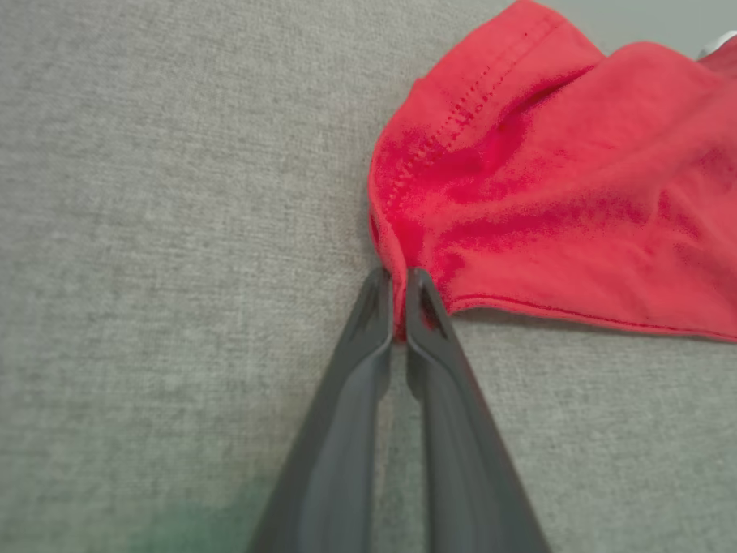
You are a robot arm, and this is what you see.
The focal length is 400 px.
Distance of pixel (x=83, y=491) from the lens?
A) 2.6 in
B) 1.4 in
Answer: A)
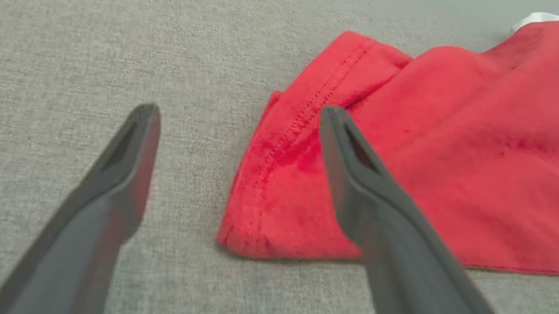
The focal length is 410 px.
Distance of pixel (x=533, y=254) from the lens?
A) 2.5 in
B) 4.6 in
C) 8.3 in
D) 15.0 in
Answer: C)
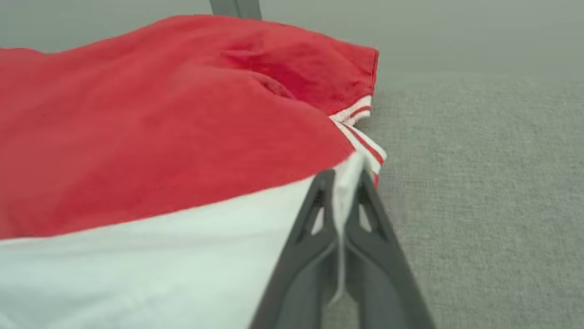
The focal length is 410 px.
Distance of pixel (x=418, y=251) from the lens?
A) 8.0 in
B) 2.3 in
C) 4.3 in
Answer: A)
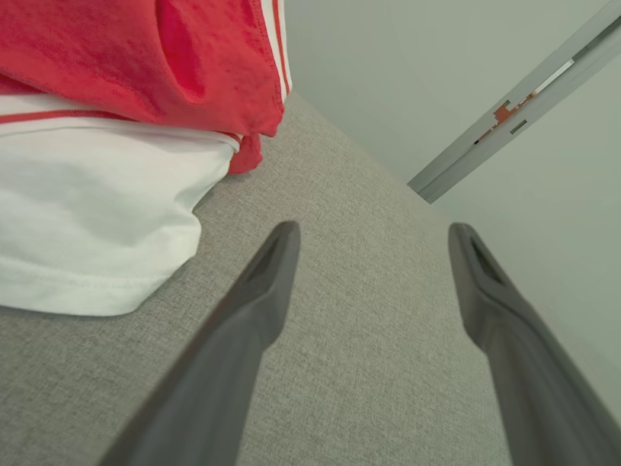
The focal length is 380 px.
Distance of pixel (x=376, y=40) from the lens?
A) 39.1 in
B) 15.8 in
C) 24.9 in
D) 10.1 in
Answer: C)
